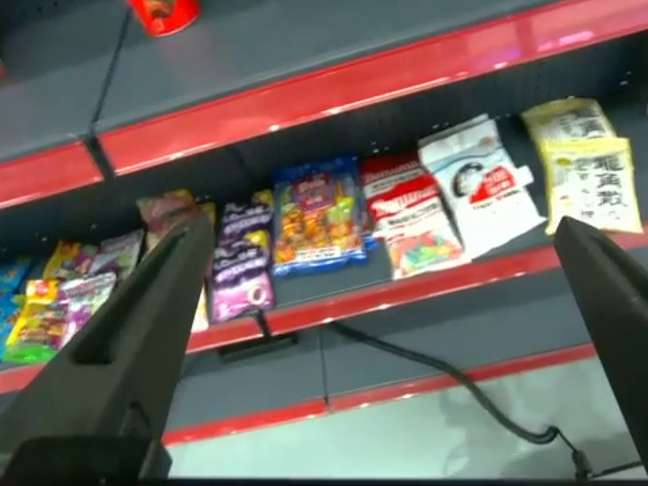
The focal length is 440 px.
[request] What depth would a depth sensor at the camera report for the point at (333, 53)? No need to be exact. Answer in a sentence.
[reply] Its depth is about 40 centimetres.
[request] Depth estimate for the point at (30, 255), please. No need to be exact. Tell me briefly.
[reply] 102 centimetres.
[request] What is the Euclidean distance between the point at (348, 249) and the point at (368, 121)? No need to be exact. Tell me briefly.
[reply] About 26 centimetres.
